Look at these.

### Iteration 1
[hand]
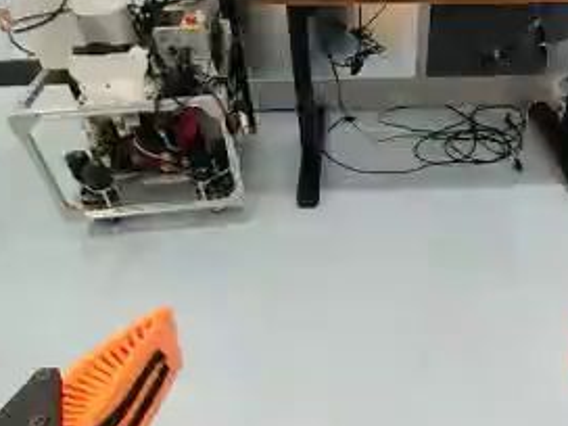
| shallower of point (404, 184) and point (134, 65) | point (134, 65) |
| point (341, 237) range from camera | 5ft |
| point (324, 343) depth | 4ft |
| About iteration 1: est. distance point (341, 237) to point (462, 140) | 2ft |

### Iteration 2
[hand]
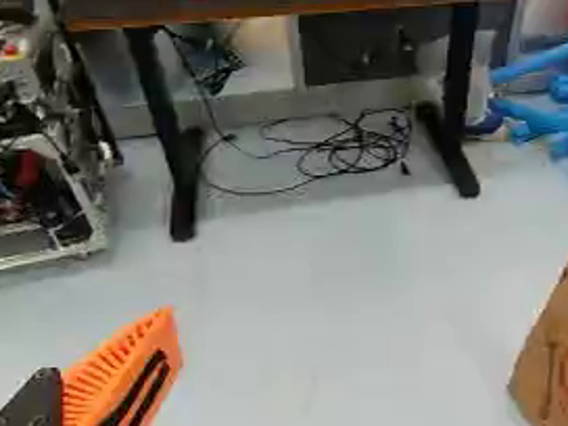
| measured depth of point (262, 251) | 5ft |
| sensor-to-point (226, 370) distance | 4ft |
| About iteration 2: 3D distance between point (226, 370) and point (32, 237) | 2ft |
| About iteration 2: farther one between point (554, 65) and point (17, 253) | point (554, 65) |
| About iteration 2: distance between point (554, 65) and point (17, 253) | 6ft |
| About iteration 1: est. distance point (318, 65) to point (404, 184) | 2ft |
